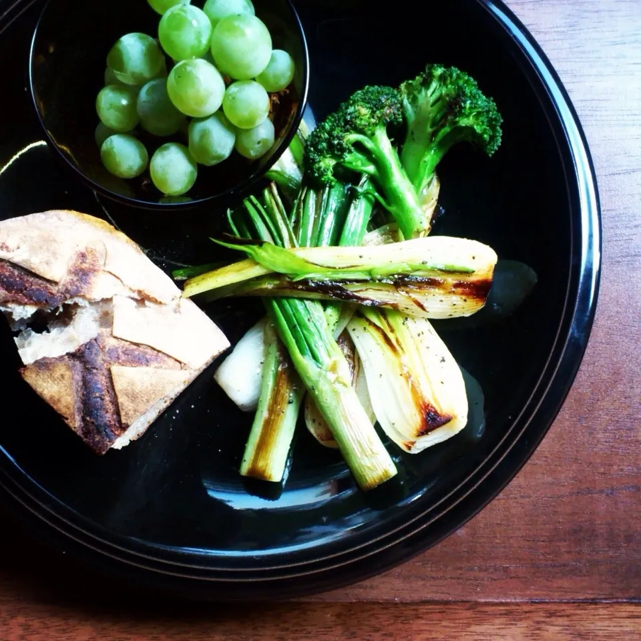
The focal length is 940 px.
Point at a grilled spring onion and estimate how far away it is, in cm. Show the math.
Location: (375, 276)
Endpoints: (188, 282), (493, 271)
Apparent size = √((493 - 188)² + (282 - 271)²) = 305 px
Physical size ≈ 12.2 cm
Distance from the camera = focal length × physical size / apparent size = 940 × 12.2 / 305 = 37.6 cm
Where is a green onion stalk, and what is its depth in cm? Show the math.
Location: (310, 346)
Endpoints: (273, 188), (361, 487)
Apparent size = √((361 - 273)² + (487 - 188)²) = 312 px
Physical size ≈ 12.5 cm
Distance from the camera = focal length × physical size / apparent size = 940 × 12.5 / 312 = 37.7 cm
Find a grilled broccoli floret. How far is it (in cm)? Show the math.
Location: (366, 153)
Endpoints: (340, 107), (417, 234)
Apparent size = √((417 - 340)² + (234 - 107)²) = 149 px
Physical size ≈ 6.0 cm
Distance from the camera = focal length × physical size / apparent size = 940 × 6.0 / 149 = 37.9 cm
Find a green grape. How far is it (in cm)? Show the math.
Location: (241, 46)
Endpoints: (236, 15), (246, 79)
Apparent size = √((246 - 236)² + (79 - 15)²) = 65 px
Physical size ≈ 2.3 cm
Distance from the camera = focal length × physical size / apparent size = 940 × 2.3 / 65 = 33.3 cm
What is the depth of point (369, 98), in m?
0.378
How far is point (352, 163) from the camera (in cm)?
37.7
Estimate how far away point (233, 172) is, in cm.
36.8
